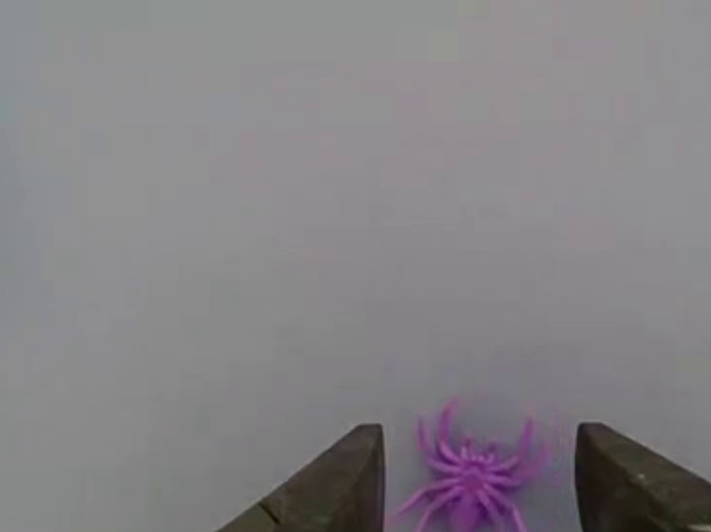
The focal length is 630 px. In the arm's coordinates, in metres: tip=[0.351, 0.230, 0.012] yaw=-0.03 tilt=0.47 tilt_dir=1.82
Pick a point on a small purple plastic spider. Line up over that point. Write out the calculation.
Small purple plastic spider: at (480, 472)
Spot straight below the gripper: (488, 451)
Offset right in the image ≈ -0.001 m
Offset up in the image ≈ -0.004 m
Image right, in the arm's axes = (cos(yaw), sin(yaw)) = (cos(-0.03), sin(-0.03)) = (1.000, -0.030)
Image up, in the arm's axes = (-sin(yaw), cos(yaw)) = (0.030, 1.000)
Move = offset right × image right + offset up × image up = -0.001 × (1.000, -0.030) + (-0.004) × (0.030, 1.000) = (-0.001, -0.004) m
Goal = tip + move = (0.351, 0.230) + (-0.001, -0.004) = (0.350, 0.226) m
Distance to move = √((-0.001)² + (-0.004)²) = 0.004 m
Lined up before the move (within 0.02 m)? 0.004 < 0.02, so yes
